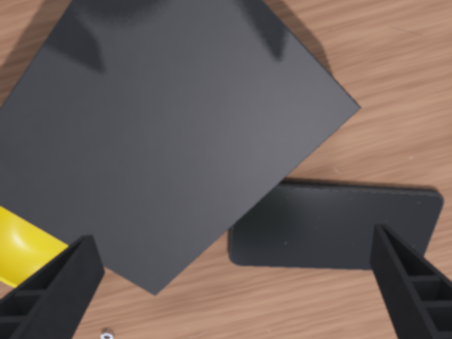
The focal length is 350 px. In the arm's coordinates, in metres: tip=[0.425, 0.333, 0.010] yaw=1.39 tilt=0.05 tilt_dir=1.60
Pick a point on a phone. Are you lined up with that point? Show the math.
Phone: at (330, 224)
Where the gripper would land: (239, 131)
Offset right in the picture ≈ 0.062 m
Offset up in the picture ≈ -0.098 m
Picture right, in the arm's axes = (cos(yaw), sin(yaw)) = (cos(1.39), sin(1.39)) = (0.180, 0.984)
Picture up, in the arm's axes = (-sin(yaw), cos(yaw)) = (-0.984, 0.180)
Move = offset right × picture right + offset up × picture up = 0.062 × (0.180, 0.984) + (-0.098) × (-0.984, 0.180) = (0.108, 0.043) m
New position = tip + move = (0.425, 0.333) + (0.108, 0.043) = (0.533, 0.376) m
Length of the move = √(0.108² + 0.043²) = 0.116 m
Lined up (within 0.02 m)? 0.116 ≥ 0.02, so no
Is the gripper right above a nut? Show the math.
Nut: at (108, 335)
Where the gripper would land: (239, 131)
Offset right in the picture ≈ -0.133 m
Offset up in the picture ≈ -0.205 m
Picture right, in the arm's axes = (cos(yaw), sin(yaw)) = (cos(1.39), sin(1.39)) = (0.180, 0.984)
Picture up, in the arm's axes = (-sin(yaw), cos(yaw)) = (-0.984, 0.180)
Move = offset right × picture right + offset up × picture up = -0.133 × (0.180, 0.984) + (-0.205) × (-0.984, 0.180) = (0.178, -0.168) m
New position = tip + move = (0.425, 0.333) + (0.178, -0.168) = (0.603, 0.165) m
Length of the move = √(0.178² + (-0.168)²) = 0.245 m
Lined up (within 0.02 m)? 0.245 ≥ 0.02, so no
